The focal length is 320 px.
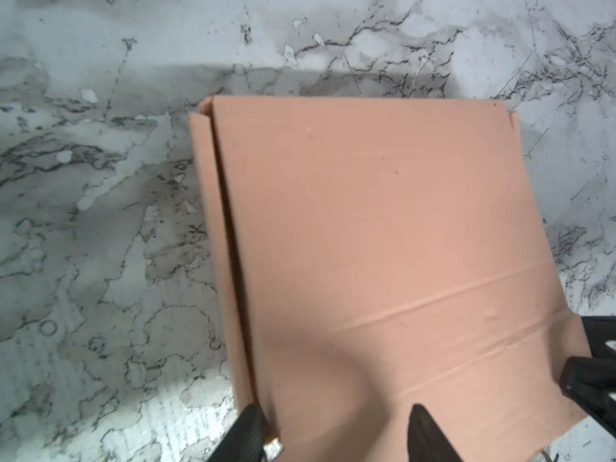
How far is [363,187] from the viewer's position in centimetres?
11.2

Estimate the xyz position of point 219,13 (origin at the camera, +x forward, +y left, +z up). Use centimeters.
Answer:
(14.5, 3.8, 8.9)

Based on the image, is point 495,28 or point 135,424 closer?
point 135,424

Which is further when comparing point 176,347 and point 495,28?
point 495,28

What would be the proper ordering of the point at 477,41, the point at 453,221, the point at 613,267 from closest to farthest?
1. the point at 453,221
2. the point at 477,41
3. the point at 613,267

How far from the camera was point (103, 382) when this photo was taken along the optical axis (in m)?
0.124

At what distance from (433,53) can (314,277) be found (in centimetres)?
16.1

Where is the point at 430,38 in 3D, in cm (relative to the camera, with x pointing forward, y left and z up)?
(18.7, -7.4, 10.7)

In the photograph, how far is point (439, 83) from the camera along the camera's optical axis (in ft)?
0.619

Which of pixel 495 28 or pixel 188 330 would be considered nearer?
pixel 188 330

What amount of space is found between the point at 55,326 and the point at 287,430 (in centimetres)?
9.3

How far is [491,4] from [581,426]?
0.302 meters

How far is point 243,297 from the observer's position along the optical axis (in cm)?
9.3

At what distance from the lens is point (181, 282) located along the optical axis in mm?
135

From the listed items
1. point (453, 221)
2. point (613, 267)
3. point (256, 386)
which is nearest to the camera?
point (256, 386)

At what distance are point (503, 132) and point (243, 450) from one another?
0.154m

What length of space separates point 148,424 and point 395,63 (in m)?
0.200

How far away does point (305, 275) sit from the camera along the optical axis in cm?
9.7

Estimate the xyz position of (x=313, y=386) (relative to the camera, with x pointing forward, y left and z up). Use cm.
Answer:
(9.1, -0.2, -4.2)

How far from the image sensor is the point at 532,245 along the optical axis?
13.7 centimetres

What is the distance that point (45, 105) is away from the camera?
0.402ft

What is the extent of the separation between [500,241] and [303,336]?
0.311ft

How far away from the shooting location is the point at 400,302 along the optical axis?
0.108m
